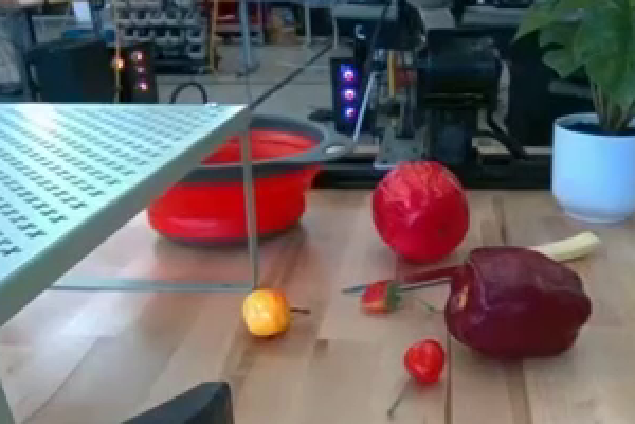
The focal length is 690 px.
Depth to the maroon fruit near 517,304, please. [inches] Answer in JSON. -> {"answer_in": 16.4}
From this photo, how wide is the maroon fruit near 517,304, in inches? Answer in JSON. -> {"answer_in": 3.3}
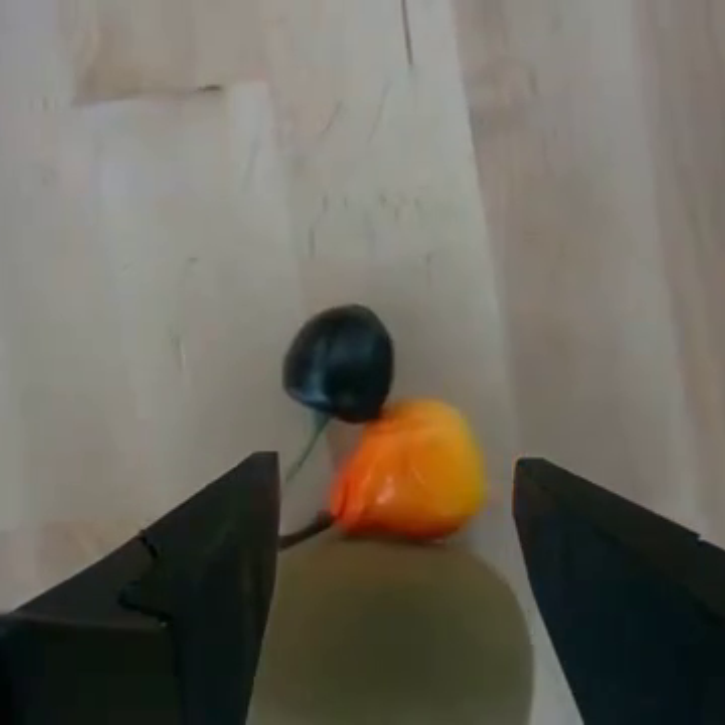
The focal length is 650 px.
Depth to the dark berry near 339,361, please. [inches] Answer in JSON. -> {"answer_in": 5.3}
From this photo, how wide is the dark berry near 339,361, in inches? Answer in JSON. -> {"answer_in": 0.9}
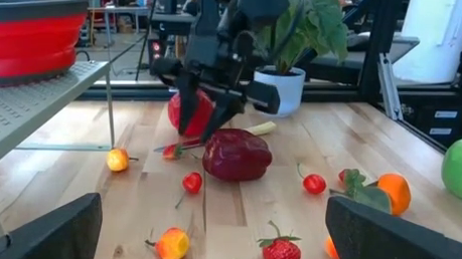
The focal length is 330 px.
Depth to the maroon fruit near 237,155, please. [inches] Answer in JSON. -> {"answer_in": 16.4}
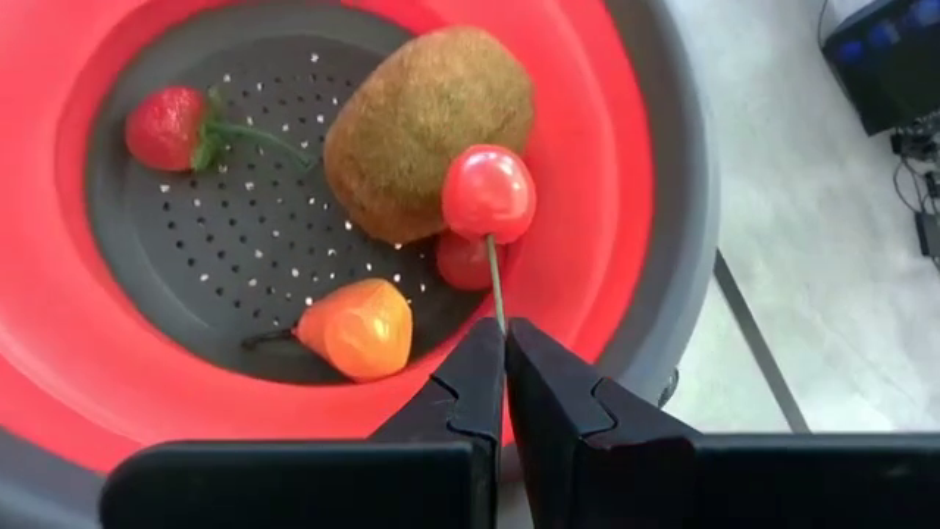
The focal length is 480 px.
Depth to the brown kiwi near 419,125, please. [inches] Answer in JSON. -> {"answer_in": 5.1}
